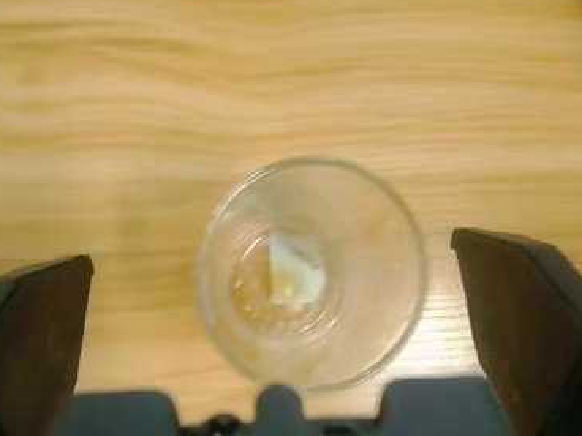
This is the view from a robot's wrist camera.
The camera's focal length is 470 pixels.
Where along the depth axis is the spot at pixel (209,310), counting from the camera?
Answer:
It's about 21.3 centimeters away.
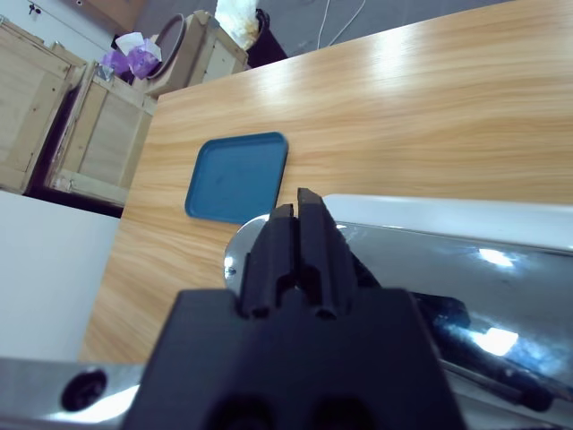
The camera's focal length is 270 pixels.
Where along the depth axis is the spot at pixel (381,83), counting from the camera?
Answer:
It's about 35.9 centimeters away.
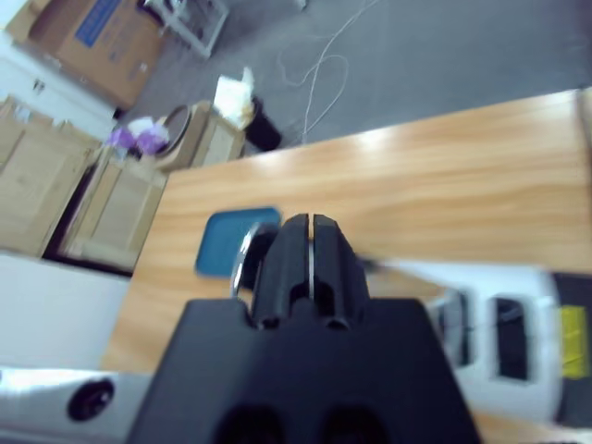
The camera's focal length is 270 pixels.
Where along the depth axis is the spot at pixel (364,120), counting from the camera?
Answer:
It's about 153.4 centimeters away.
